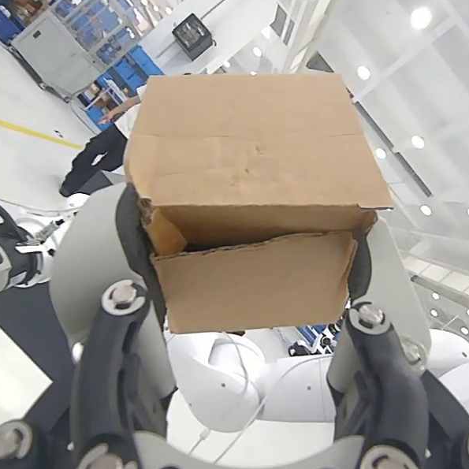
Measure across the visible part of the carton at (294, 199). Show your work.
Actual size ≈ 7.2 cm
Edge pixels: (141, 205), (389, 196)
Size in pixels = √((389 − 141)² + (205 − 196)²) = 248 px
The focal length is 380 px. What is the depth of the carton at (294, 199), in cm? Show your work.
Distance from the camera = focal length × actual size / size in pixels = 380 × 7.2 / 248 = 11.0 cm
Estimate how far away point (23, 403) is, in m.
0.628
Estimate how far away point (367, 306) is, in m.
0.091
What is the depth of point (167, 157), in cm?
11.8
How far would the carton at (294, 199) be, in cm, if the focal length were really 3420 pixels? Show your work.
Distance from the camera = focal length × actual size / size in pixels = 3420 × 7.2 / 248 = 99.3 cm
